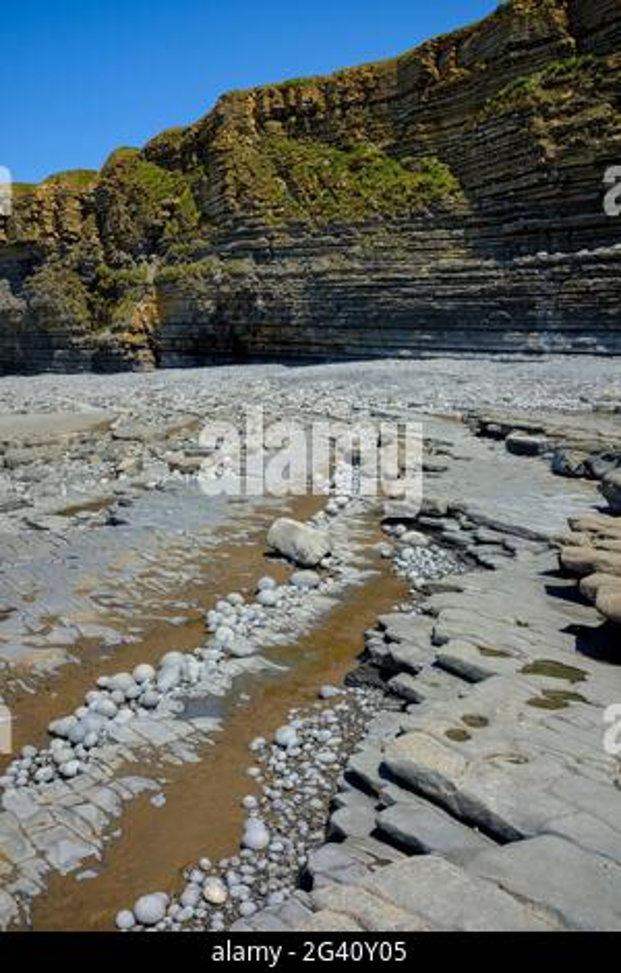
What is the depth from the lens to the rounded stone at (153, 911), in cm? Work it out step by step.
Edges: (133, 909), (167, 909)
Actual size across the line of sight ~ 21.1 cm
Size in the image = 167 - 133 = 34 px
Focal length ~ 700 px
Depth = focal length * actual size / size in the image = 700 * 21.1 / 34 = 434.4 cm
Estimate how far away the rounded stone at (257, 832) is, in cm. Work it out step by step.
Edges: (255, 817), (255, 851)
Actual size across the line of sight ~ 23.8 cm
Size in the image = 851 - 817 = 34 px
Depth = focal length * actual size / size in the image = 700 * 23.8 / 34 = 490.0 cm
